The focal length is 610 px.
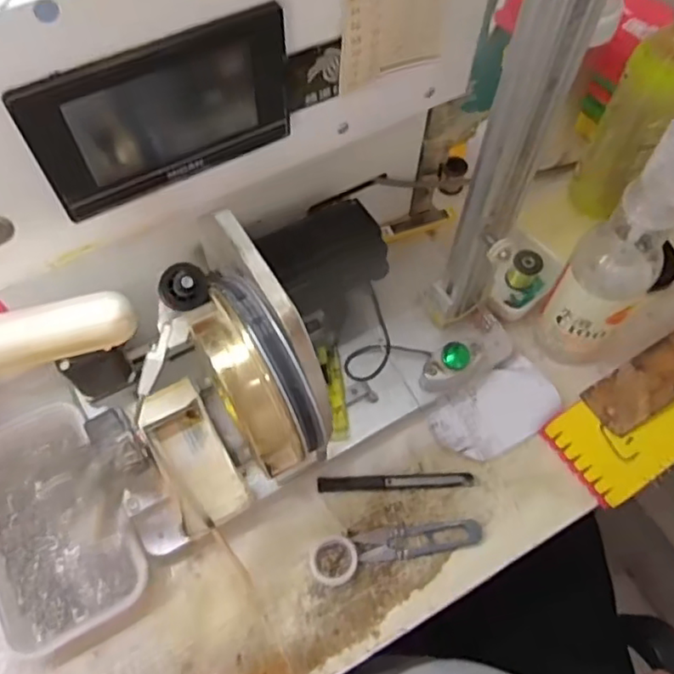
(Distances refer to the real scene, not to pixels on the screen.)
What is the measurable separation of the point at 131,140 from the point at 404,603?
0.37 meters

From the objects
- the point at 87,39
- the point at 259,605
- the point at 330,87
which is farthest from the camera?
the point at 259,605

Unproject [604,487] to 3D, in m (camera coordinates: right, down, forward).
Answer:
(0.205, 0.115, 0.467)

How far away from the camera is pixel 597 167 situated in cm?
56.2

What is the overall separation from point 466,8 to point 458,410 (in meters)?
0.30

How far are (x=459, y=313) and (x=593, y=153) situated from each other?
202 millimetres

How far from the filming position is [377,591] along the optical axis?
0.45 metres

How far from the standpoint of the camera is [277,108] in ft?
1.12

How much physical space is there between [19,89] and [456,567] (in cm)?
40.6

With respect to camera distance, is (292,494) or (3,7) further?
(292,494)

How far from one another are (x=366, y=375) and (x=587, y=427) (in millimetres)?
181

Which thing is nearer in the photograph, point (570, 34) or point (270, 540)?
point (570, 34)

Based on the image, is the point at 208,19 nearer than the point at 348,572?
Yes

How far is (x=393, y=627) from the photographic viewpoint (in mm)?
439

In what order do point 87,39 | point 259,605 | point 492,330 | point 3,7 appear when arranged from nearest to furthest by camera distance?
1. point 3,7
2. point 87,39
3. point 259,605
4. point 492,330

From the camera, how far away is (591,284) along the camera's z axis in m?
0.44

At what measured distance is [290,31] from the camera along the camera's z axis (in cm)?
31.2

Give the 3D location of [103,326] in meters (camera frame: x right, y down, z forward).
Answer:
(-0.101, -0.004, 0.267)

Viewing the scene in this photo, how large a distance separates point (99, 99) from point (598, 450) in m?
0.43

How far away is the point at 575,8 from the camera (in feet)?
0.95

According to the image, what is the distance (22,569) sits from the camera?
0.45 metres

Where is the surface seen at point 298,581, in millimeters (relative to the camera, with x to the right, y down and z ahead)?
(-28, 181, 453)

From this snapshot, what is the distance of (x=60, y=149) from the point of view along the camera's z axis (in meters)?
0.29
